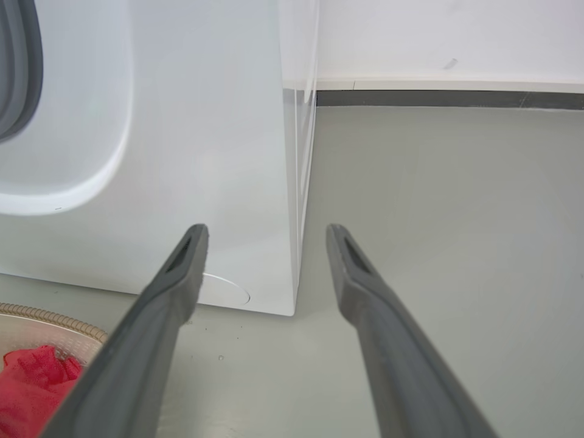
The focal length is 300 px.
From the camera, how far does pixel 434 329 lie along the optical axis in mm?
448

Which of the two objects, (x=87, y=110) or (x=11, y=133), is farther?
(x=11, y=133)

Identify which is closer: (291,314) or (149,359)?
(149,359)

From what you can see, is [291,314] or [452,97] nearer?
[291,314]

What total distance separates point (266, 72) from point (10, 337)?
0.48 m

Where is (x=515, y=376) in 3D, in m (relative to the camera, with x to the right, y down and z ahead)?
(0.289, 0.205, 0.408)

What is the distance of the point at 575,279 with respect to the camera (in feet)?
1.60

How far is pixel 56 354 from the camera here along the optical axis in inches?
14.35

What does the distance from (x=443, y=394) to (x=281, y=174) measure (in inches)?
6.56

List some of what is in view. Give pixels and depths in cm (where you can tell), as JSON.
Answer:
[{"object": "dark skirting strip", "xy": [452, 98], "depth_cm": 75.3}, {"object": "white wall", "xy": [452, 36], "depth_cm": 65.4}, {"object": "grey rubber ring", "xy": [17, 91]}]

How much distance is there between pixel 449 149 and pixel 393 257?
1.036ft

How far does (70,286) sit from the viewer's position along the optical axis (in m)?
0.48

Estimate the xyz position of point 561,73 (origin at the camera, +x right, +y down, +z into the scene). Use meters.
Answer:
(0.590, -0.317, 0.682)

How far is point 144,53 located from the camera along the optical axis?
0.480 ft

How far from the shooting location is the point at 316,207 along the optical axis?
59.5 centimetres

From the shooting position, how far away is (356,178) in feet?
2.10

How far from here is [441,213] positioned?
57.7 cm

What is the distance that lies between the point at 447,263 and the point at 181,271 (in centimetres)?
51.8
